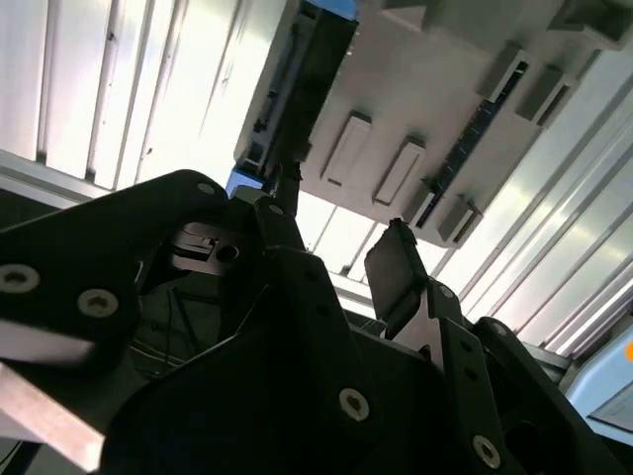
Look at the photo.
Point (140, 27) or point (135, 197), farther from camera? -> The more distant is point (140, 27).
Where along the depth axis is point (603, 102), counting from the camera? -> About 0.295 m from the camera.
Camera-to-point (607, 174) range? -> Maybe 0.324 m.
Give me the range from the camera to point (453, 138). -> Its depth is about 0.302 m.
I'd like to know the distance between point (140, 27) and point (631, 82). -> About 0.359 m.
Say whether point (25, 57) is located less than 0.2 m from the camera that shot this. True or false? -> false
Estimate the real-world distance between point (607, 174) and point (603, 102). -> Somewhere around 0.063 m.
